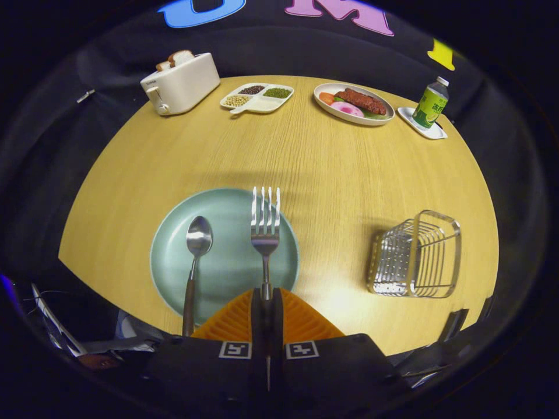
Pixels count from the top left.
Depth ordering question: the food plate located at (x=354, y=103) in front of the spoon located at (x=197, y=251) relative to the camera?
No.
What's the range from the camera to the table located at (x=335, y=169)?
30.3 centimeters.
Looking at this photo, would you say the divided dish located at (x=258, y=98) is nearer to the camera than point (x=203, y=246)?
No.
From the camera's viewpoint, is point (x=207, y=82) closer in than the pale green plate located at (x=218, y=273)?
No.
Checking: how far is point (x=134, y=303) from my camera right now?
20.9 centimeters.
